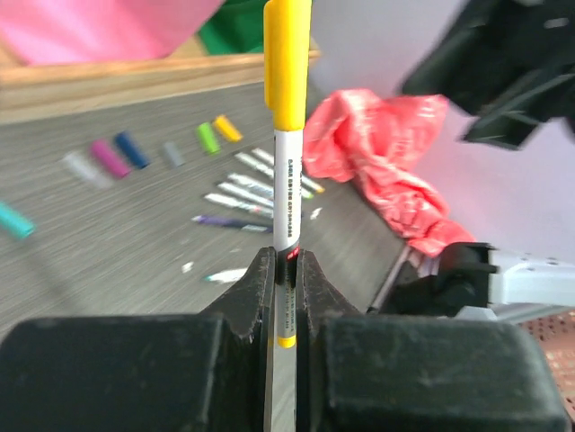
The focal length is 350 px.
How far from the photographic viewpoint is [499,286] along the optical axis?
17.17 inches

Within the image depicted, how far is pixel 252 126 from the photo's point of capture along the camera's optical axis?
52.5cm

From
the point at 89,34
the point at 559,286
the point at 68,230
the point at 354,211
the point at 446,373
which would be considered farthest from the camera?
the point at 354,211

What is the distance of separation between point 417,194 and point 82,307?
1.809 ft

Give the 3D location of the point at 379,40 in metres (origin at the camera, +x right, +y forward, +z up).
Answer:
(0.182, 0.692, 0.348)

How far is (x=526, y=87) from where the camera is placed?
236 millimetres

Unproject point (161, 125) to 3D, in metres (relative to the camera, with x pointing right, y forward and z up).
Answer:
(-0.147, 0.408, 0.107)

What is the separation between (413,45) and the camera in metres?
0.67

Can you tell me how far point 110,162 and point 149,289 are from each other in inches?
5.02

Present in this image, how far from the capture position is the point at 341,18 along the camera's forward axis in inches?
27.93

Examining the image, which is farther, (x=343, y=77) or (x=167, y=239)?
(x=343, y=77)

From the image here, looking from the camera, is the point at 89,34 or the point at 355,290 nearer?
the point at 89,34

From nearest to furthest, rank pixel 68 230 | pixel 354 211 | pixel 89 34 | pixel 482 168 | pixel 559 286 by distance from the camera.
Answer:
pixel 68 230, pixel 89 34, pixel 559 286, pixel 354 211, pixel 482 168

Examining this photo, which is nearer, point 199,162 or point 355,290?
point 199,162

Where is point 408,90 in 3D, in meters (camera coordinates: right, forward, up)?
(0.090, 0.261, 0.094)

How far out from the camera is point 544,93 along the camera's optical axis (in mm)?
253

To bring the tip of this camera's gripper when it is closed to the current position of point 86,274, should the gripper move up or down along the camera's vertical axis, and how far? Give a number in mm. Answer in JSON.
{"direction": "down", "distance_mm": 30}

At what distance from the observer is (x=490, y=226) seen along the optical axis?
2.376ft

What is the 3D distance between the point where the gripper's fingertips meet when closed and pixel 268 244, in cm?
28.5

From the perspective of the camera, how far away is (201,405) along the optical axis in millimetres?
29

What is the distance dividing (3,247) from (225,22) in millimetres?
448

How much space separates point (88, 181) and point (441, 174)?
0.65 m

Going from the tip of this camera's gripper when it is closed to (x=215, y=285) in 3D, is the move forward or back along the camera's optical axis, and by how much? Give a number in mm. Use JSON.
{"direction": "forward", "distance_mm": 206}

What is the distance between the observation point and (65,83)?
29.8 centimetres

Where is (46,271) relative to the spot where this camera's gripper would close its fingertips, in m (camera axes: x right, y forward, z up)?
(-0.181, 0.115, -0.024)

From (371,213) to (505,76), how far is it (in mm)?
383

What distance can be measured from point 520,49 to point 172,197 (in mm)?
332
